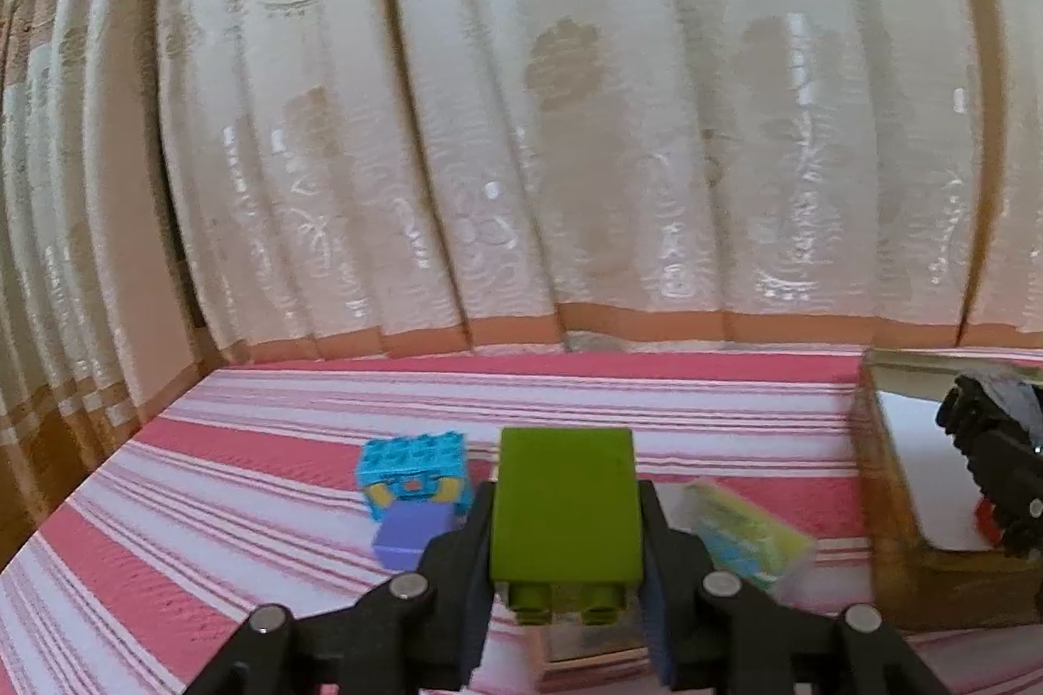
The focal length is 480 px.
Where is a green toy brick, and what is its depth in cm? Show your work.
Location: (568, 513)
Opposite edges: (491, 526), (641, 528)
Span in pixels = √((641 - 491)² + (528 - 526)²) = 150 px
Actual span ≈ 3.1 cm
Distance = focal length × actual span / span in pixels = 480 × 3.1 / 150 = 9.9 cm
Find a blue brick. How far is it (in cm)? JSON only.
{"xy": [416, 474], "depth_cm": 25.1}
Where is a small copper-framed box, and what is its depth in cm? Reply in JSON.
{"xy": [587, 653], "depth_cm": 16.5}
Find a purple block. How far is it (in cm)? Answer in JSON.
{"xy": [408, 536], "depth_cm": 22.7}
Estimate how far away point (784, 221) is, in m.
0.363
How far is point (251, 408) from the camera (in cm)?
41.5
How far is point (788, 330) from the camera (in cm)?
41.4
